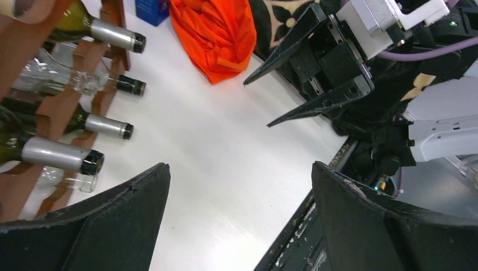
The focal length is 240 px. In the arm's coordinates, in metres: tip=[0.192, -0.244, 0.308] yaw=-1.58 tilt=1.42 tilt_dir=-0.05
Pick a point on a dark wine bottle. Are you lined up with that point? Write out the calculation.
Dark wine bottle: pixel (20, 101)
Spot straight below the gripper: (190, 236)
Gap right in the picture ≈ -0.234 m
Gap up in the picture ≈ 0.132 m
Picture right, in the arm's axes = (cos(yaw), sin(yaw)) = (cos(-1.58), sin(-1.58)) = (-0.009, -1.000)
Picture up, in the arm's axes = (-sin(yaw), cos(yaw)) = (1.000, -0.009)
Move = gap right × picture right + gap up × picture up = -0.234 × (-0.009, -1.000) + 0.132 × (1.000, -0.009) = (0.134, 0.233) m
Goal = tip + move = (0.192, -0.244) + (0.134, 0.233) = (0.326, -0.011) m
Distance to move = √(0.134² + 0.233²) = 0.269 m
Lined up (within 0.02 m)? 0.269 ≥ 0.02, so no
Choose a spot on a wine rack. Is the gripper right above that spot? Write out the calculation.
Wine rack: pixel (23, 36)
Spot straight below the gripper: (190, 236)
Gap right in the picture ≈ -0.177 m
Gap up in the picture ≈ 0.118 m
Picture right, in the arm's axes = (cos(yaw), sin(yaw)) = (cos(-1.58), sin(-1.58)) = (-0.009, -1.000)
Picture up, in the arm's axes = (-sin(yaw), cos(yaw)) = (1.000, -0.009)
Move = gap right × picture right + gap up × picture up = -0.177 × (-0.009, -1.000) + 0.118 × (1.000, -0.009) = (0.120, 0.176) m
Goal = tip + move = (0.192, -0.244) + (0.120, 0.176) = (0.312, -0.068) m
Distance to move = √(0.120² + 0.176²) = 0.213 m
Lined up (within 0.02 m)? 0.213 ≥ 0.02, so no
